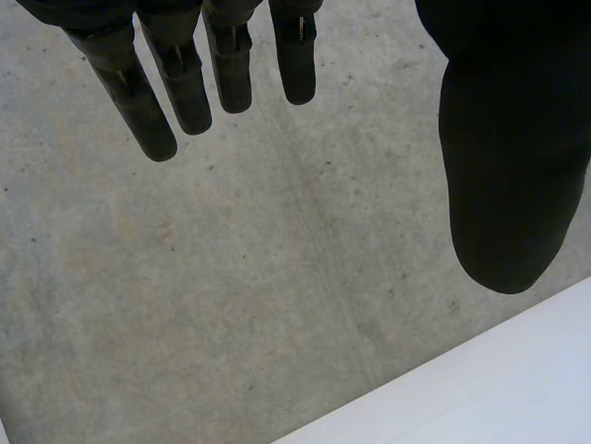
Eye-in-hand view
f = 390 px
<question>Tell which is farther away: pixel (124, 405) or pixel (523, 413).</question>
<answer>pixel (124, 405)</answer>
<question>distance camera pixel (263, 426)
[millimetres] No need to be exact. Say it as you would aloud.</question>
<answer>six hundred sixty-six millimetres</answer>
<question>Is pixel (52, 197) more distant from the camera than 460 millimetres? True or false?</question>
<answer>true</answer>
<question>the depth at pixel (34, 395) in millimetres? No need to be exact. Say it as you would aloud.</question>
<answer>six hundred ten millimetres</answer>
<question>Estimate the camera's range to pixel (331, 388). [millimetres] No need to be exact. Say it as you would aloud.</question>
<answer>six hundred ninety-five millimetres</answer>
